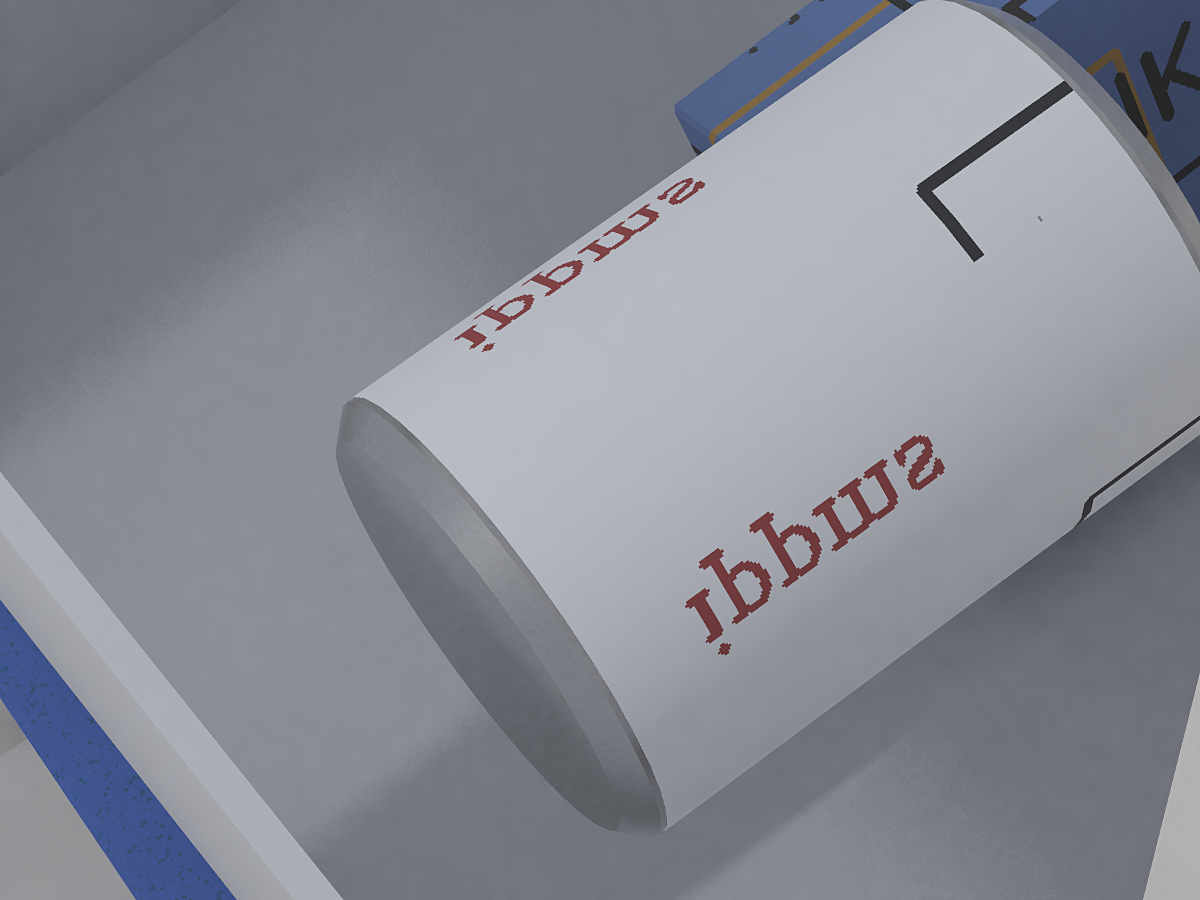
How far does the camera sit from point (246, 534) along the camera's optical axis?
701 mm

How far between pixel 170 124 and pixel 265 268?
0.116 ft

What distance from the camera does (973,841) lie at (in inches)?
26.15

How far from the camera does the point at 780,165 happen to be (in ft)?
1.814

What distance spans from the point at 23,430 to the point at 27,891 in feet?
3.299

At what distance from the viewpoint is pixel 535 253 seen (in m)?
0.717

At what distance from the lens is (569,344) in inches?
21.30

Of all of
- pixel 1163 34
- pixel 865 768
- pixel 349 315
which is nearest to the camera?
pixel 1163 34

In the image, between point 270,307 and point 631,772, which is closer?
point 631,772

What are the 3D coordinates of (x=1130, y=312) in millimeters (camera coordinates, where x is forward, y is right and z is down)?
(548, 72, -19)

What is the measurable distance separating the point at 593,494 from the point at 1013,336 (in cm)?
6.1

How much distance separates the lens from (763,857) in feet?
2.189

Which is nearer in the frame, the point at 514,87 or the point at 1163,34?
the point at 1163,34

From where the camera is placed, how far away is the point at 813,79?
57.2cm

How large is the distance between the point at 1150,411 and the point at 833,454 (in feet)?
0.165

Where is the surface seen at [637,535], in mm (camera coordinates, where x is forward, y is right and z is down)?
(530, 5, 11)

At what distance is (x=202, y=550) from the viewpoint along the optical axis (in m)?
0.701

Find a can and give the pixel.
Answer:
[788,409]
